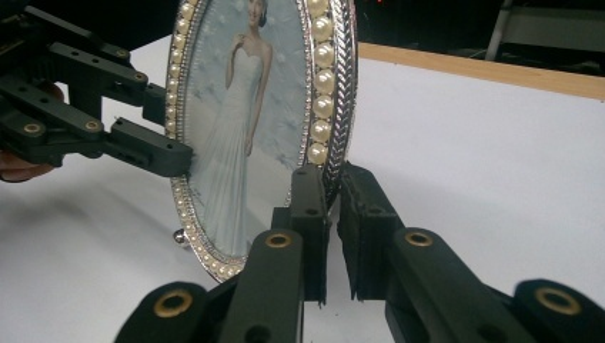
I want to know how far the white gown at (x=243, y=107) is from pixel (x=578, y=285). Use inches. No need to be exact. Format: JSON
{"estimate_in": 8}
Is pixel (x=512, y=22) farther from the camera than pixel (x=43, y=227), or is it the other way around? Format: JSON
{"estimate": "pixel (x=512, y=22)"}
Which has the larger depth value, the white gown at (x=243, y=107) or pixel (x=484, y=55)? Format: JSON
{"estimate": "pixel (x=484, y=55)"}
